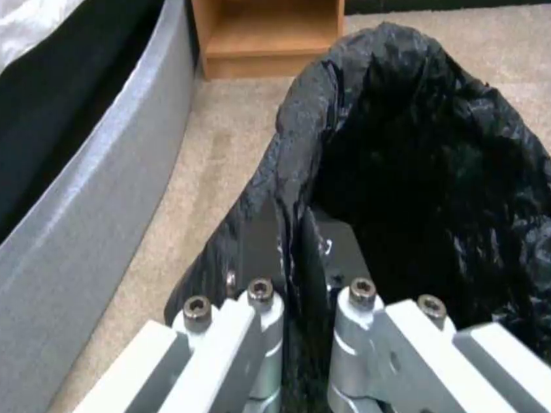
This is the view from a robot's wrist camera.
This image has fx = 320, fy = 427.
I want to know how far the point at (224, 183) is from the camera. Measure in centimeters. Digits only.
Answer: 72.0
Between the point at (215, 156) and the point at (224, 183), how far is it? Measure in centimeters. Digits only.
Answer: 7.9
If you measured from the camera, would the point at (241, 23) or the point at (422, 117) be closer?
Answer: point at (422, 117)
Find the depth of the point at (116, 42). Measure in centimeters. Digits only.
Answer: 59.6
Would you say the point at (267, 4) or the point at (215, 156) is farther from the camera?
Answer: point at (267, 4)
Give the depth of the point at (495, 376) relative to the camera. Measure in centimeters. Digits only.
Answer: 7.2
